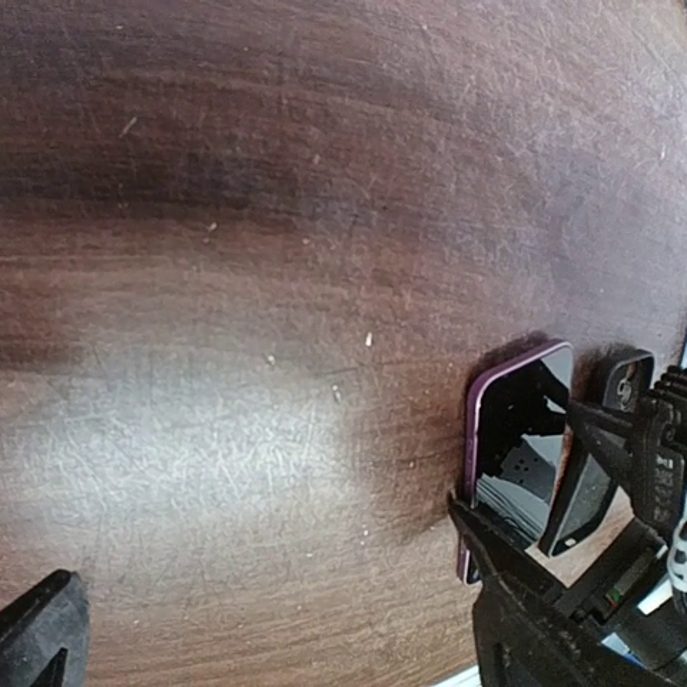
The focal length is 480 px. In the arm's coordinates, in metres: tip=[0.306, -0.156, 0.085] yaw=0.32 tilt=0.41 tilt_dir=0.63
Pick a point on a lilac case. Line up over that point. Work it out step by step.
Lilac case: at (475, 394)
Going straight down, the gripper lands at: (195, 449)
Gap right in the picture ≈ 0.123 m
Gap up in the picture ≈ 0.003 m
Picture right, in the arm's axes = (cos(yaw), sin(yaw)) = (cos(0.32), sin(0.32)) = (0.949, 0.315)
Picture up, in the arm's axes = (-sin(yaw), cos(yaw)) = (-0.315, 0.949)
Move = gap right × picture right + gap up × picture up = 0.123 × (0.949, 0.315) + 0.003 × (-0.315, 0.949) = (0.116, 0.042) m
Target = tip + move = (0.306, -0.156) + (0.116, 0.042) = (0.422, -0.114) m
Length of the move = √(0.116² + 0.042²) = 0.123 m
Lined up before moving (within 0.02 m)? 0.123 ≥ 0.02, so no
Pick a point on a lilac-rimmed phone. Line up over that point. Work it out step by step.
Lilac-rimmed phone: at (517, 401)
Going straight down, the gripper lands at: (195, 449)
Gap right in the picture ≈ 0.153 m
Gap up in the picture ≈ -0.004 m
Picture right, in the arm's axes = (cos(yaw), sin(yaw)) = (cos(0.32), sin(0.32)) = (0.949, 0.315)
Picture up, in the arm's axes = (-sin(yaw), cos(yaw)) = (-0.315, 0.949)
Move = gap right × picture right + gap up × picture up = 0.153 × (0.949, 0.315) + (-0.004) × (-0.315, 0.949) = (0.146, 0.044) m
Target = tip + move = (0.306, -0.156) + (0.146, 0.044) = (0.452, -0.112) m
Length of the move = √(0.146² + 0.044²) = 0.152 m
Lined up before moving (within 0.02 m)? 0.152 ≥ 0.02, so no
